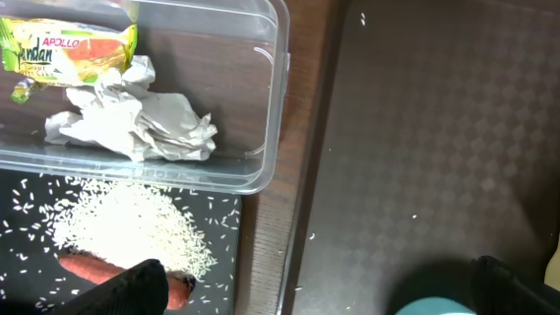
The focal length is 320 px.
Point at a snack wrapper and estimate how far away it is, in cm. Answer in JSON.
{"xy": [62, 52], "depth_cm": 27.7}
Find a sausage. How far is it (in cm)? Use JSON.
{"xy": [97, 271], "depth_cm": 30.9}
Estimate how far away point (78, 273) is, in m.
0.310
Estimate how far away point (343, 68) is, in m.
0.298
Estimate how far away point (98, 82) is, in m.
0.257
